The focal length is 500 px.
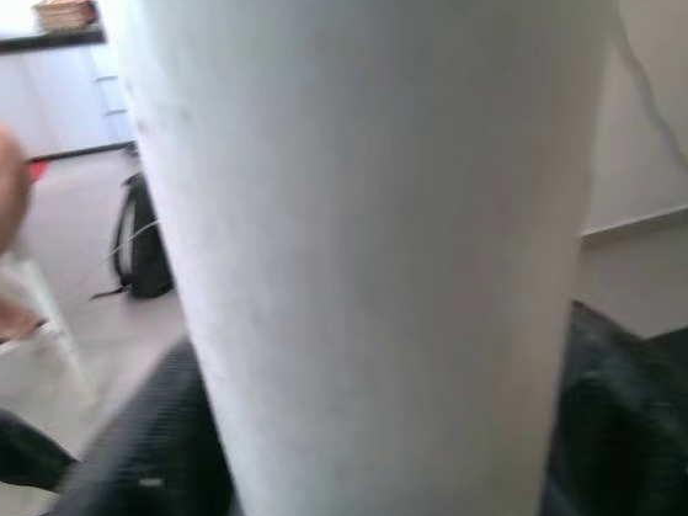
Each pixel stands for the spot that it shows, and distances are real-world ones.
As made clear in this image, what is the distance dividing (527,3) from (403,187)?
21mm

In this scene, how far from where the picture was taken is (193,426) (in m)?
0.06

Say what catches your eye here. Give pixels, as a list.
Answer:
- leg (367,224)

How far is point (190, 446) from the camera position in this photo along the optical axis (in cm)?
6.3

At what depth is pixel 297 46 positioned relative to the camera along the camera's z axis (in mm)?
47

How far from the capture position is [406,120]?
4.9cm

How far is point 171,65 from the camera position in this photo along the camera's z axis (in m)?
0.05

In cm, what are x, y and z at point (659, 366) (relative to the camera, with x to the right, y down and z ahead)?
(4.4, 1.5, 6.8)

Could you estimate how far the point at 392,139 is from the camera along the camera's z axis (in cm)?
5.0

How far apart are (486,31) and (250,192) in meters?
0.03

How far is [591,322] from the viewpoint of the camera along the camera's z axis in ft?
0.25

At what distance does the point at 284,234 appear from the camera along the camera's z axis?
0.180 ft

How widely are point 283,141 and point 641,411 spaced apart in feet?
0.18

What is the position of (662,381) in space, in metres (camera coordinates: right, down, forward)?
(0.042, 0.016, 0.065)

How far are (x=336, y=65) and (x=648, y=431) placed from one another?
5.8cm
